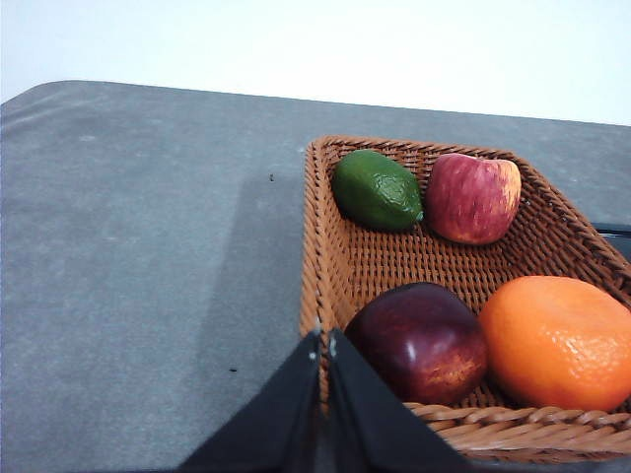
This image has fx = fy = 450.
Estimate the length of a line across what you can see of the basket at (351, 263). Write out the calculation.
Physical size ≈ 19.7 cm
Opposite edges: (304, 240), (604, 240)
Apparent size = 604 - 304 = 300 px
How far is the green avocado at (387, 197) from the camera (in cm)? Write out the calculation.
Physical size ≈ 8.1 cm
Opposite edges: (334, 171), (422, 215)
Apparent size = sqrt((422 - 334)^2 + (215 - 171)^2) = 98 px
Depth = focal length * physical size / apparent size = 450 * 8.1 / 98 = 37.2 cm
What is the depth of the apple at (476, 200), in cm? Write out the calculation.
Physical size ≈ 6.8 cm
Opposite edges: (425, 193), (517, 206)
Apparent size = sqrt((517 - 425)^2 + (206 - 193)^2) = 93 px
Depth = focal length * physical size / apparent size = 450 * 6.8 / 93 = 32.9 cm
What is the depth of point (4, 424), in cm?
21.6
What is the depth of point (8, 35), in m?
0.630
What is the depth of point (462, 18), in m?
0.639
